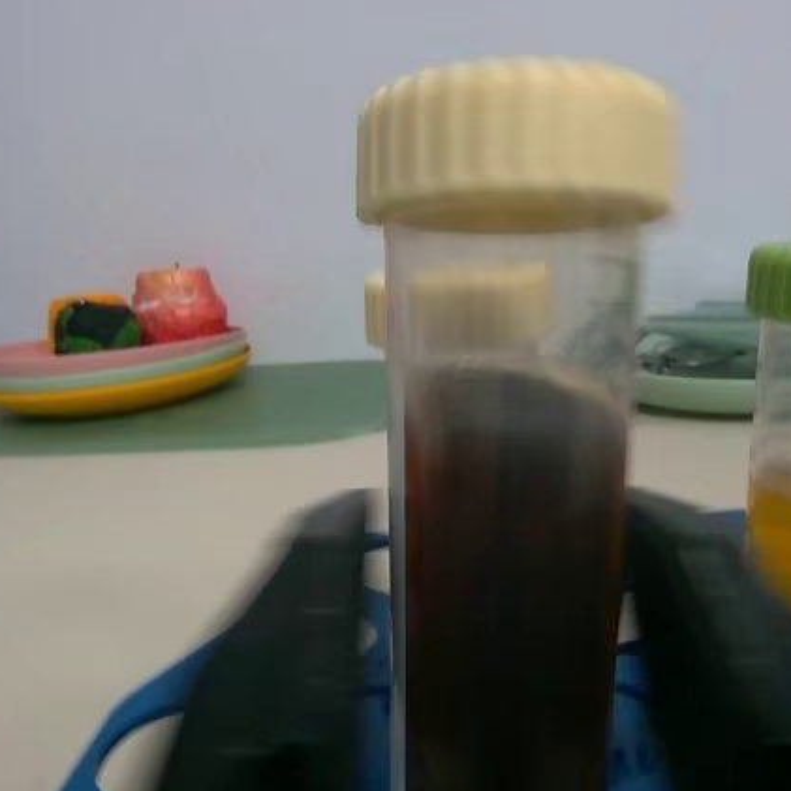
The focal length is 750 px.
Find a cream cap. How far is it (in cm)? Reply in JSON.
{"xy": [527, 143], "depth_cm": 6.5}
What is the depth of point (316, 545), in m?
0.083
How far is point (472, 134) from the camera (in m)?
0.066
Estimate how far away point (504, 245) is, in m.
0.075
